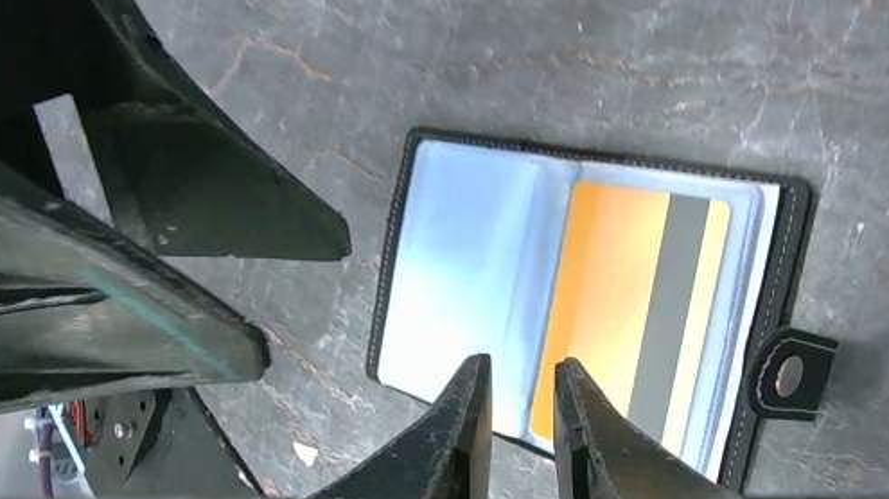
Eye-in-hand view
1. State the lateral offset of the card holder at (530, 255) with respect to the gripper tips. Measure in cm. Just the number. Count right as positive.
+0.3
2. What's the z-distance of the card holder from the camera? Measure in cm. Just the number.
23.8
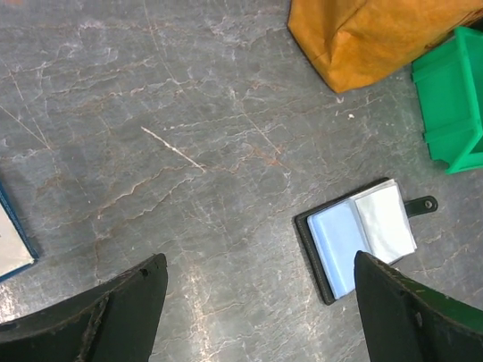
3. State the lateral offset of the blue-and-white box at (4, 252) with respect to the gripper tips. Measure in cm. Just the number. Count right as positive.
-16.7
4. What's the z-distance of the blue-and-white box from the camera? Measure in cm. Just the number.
22.5
